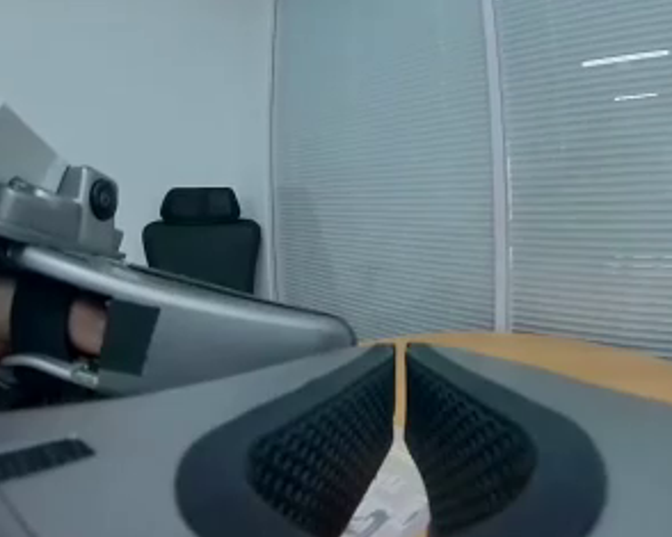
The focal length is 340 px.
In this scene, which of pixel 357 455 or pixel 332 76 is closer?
pixel 357 455

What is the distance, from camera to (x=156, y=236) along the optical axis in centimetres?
145.4

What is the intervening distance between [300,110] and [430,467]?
1.45 meters

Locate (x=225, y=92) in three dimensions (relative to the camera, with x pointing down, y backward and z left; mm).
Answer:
(-824, -1525, 572)

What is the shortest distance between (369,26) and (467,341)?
109.3cm

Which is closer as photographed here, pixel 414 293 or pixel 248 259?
pixel 414 293

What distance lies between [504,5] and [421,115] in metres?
0.42

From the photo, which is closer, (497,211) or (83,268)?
(83,268)

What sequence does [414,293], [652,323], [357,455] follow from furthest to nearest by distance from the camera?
[414,293], [652,323], [357,455]

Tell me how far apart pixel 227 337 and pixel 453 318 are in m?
1.03

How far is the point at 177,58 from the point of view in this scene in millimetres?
1350

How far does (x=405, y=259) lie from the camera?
3.693 feet

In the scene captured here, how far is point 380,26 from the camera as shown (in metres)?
0.99

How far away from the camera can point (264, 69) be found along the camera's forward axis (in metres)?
1.45

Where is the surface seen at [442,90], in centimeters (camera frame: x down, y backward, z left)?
(-52.7, -90.0, -31.3)

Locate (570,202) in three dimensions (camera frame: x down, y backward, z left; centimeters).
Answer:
(-13.9, -72.8, -58.1)

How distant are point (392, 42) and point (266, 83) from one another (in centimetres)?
71.1

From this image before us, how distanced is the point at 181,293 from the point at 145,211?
1589 mm

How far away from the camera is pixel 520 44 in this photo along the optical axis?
2.290 feet

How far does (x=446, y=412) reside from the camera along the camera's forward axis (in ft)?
0.28

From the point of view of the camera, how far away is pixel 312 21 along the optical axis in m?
1.21

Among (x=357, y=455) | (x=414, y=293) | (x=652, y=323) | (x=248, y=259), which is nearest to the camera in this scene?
(x=357, y=455)

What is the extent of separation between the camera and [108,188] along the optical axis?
13.6cm
